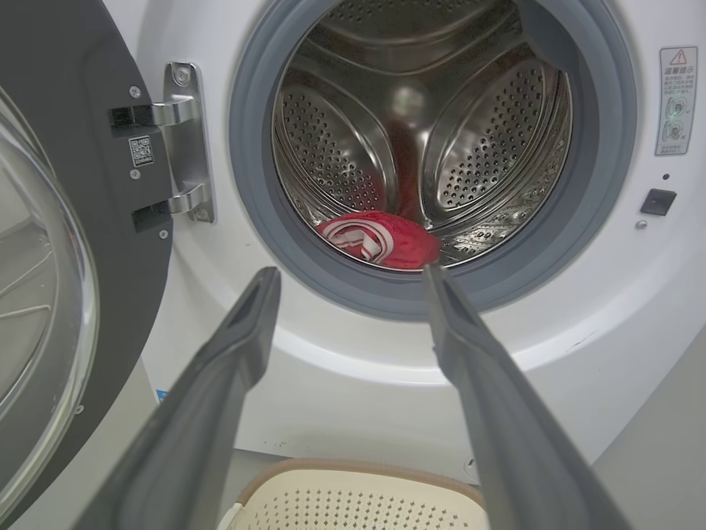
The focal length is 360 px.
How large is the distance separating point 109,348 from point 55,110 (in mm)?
180

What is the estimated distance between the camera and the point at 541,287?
36.3 centimetres

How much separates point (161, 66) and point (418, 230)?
0.344 m

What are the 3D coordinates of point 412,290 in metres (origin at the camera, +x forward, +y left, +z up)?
(0.415, -0.068, -0.029)

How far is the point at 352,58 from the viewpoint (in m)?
0.592

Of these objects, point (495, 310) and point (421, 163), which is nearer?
point (495, 310)

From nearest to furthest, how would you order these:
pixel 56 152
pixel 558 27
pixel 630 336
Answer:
pixel 56 152 < pixel 558 27 < pixel 630 336

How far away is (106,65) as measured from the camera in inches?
8.88

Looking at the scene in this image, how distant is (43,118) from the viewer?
0.204 metres

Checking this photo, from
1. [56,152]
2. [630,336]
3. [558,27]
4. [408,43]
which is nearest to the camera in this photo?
[56,152]

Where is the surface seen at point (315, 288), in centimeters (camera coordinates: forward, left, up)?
(39.4, 4.1, -2.5)

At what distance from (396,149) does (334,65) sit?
0.180m

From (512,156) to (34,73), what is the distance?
67.5 centimetres

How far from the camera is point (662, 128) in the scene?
270mm

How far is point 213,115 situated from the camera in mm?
310

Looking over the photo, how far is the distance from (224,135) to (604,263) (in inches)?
14.63

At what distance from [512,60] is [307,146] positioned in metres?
0.386

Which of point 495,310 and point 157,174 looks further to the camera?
point 495,310

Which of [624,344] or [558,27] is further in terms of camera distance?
[624,344]

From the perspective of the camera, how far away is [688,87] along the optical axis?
9.93 inches

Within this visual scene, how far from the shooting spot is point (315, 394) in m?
0.462

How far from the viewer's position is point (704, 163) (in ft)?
0.906

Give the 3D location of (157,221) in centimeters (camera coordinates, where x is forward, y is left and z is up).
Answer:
(30.4, 16.3, 3.7)
